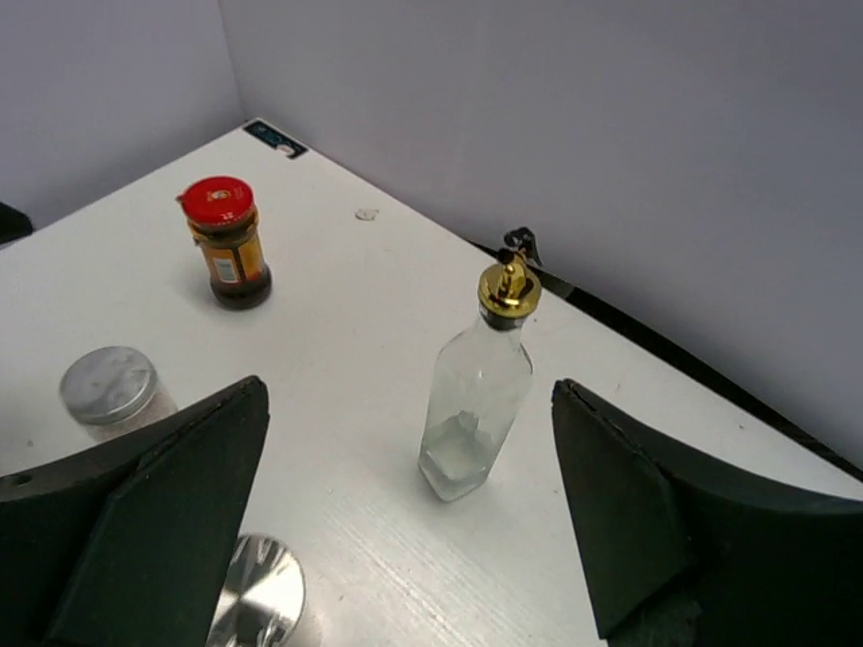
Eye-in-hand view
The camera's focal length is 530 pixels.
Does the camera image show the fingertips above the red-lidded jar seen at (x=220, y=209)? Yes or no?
no
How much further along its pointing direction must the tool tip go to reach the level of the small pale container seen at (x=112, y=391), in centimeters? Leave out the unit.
10.8
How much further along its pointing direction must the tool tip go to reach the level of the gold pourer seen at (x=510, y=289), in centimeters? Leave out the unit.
11.7
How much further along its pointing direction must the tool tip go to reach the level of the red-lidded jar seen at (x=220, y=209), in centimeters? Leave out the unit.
31.1
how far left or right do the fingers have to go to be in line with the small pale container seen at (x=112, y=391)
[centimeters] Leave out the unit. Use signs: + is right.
-21.0
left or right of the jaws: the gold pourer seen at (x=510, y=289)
right
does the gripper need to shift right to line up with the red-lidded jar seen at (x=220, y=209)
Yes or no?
no
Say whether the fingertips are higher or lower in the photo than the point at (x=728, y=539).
higher
